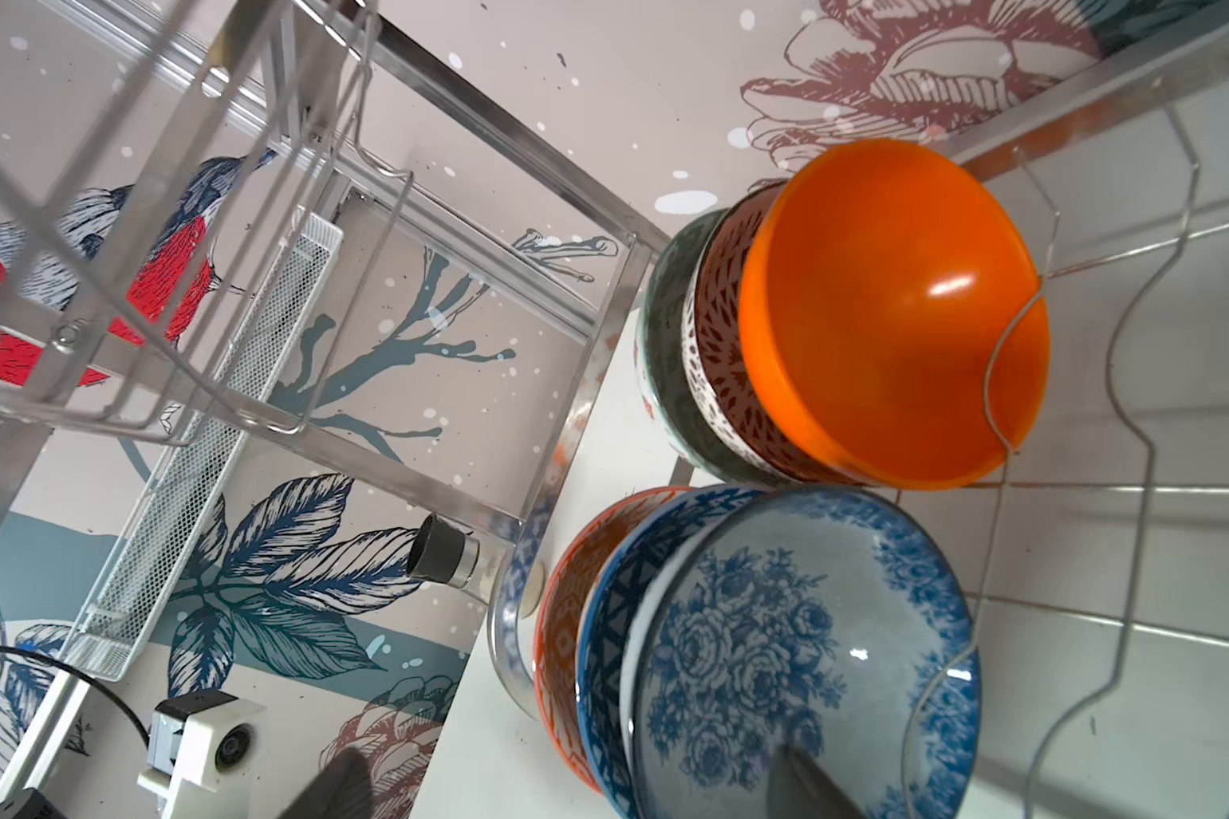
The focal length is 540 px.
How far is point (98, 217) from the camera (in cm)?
55.6
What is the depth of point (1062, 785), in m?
0.175
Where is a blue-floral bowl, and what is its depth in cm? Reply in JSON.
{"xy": [808, 620], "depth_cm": 19.6}
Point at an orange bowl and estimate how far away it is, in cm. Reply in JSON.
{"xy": [888, 281], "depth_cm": 20.2}
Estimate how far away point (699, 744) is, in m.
0.181
